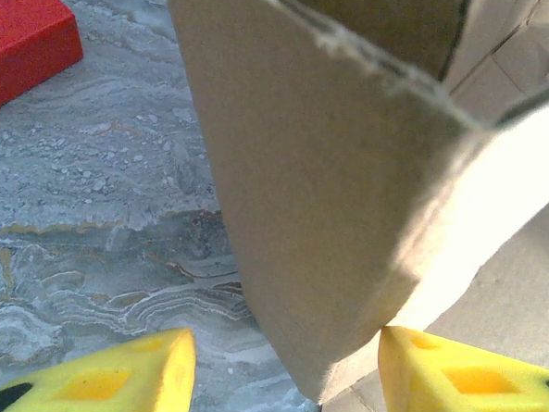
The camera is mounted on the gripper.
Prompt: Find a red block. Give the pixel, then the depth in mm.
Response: (x=16, y=35), 151mm

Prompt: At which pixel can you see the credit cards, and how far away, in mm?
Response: not in view

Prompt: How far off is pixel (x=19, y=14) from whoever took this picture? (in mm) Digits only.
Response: 154

